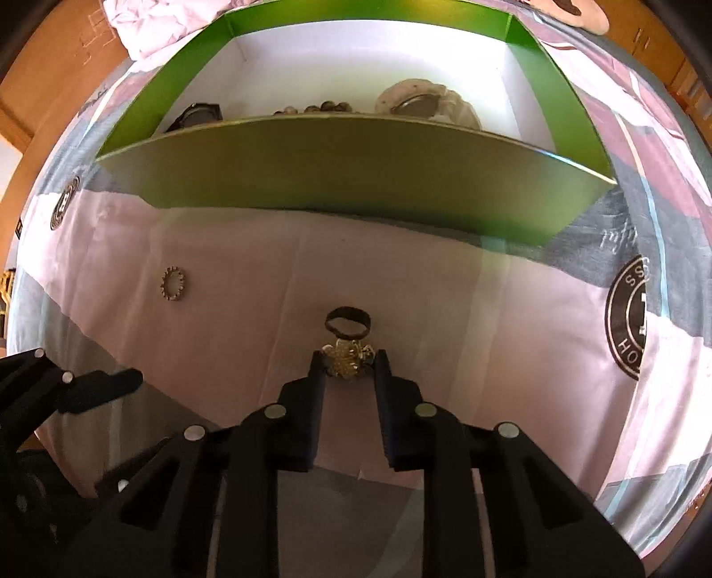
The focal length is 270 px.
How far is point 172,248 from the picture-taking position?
15.4 cm

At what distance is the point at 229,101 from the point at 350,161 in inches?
7.28

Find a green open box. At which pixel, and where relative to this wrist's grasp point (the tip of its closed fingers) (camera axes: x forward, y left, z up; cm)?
(356, 178), offset (-1.7, -0.1, 8.5)

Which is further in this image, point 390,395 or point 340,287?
point 340,287

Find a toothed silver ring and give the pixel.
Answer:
(174, 285)

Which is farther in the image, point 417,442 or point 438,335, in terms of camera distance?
point 438,335

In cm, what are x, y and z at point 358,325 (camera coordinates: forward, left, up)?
(13.1, -0.3, -1.7)

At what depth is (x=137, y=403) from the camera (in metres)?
0.131

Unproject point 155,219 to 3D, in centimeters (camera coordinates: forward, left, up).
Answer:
(16.2, 14.7, 5.3)

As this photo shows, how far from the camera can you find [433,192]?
0.368ft

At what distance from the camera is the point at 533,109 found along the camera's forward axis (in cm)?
12.5

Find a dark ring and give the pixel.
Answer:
(347, 325)

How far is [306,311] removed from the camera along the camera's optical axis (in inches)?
5.37

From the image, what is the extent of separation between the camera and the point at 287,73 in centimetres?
19.0

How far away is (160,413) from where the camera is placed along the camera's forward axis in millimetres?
129

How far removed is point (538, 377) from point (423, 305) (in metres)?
0.077

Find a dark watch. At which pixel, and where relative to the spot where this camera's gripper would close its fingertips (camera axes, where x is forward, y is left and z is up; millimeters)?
(198, 116), offset (30, 122, 174)

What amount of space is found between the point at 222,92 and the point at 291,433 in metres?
0.288

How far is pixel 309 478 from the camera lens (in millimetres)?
116

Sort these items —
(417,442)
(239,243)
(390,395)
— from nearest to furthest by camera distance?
1. (417,442)
2. (390,395)
3. (239,243)

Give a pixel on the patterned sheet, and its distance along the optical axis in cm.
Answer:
(512,320), 12.5 cm

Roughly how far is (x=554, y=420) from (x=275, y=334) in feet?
0.534

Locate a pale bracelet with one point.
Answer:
(423, 105)
